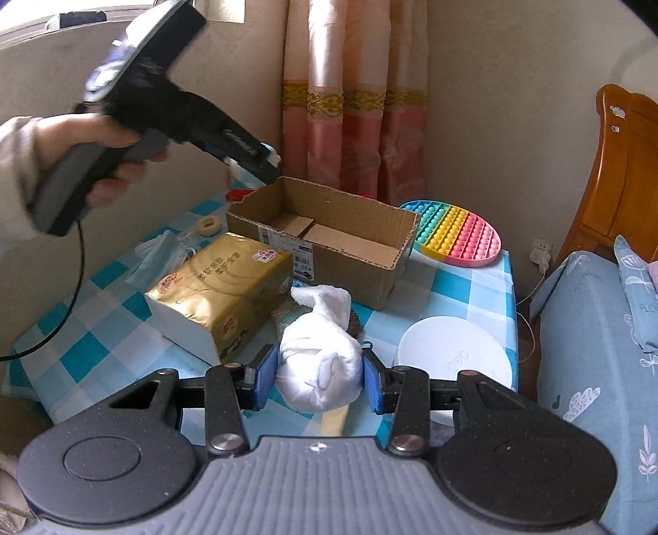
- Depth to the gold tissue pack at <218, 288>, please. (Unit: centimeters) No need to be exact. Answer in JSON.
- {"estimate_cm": 28}
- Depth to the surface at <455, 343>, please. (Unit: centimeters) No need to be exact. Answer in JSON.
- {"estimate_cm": 23}
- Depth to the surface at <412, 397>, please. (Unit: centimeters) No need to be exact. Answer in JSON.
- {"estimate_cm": 8}
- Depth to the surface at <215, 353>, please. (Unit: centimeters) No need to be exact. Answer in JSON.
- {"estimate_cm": 26}
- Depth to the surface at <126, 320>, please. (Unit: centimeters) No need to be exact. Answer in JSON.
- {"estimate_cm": 32}
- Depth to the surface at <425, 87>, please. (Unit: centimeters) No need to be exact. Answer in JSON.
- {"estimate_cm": 85}
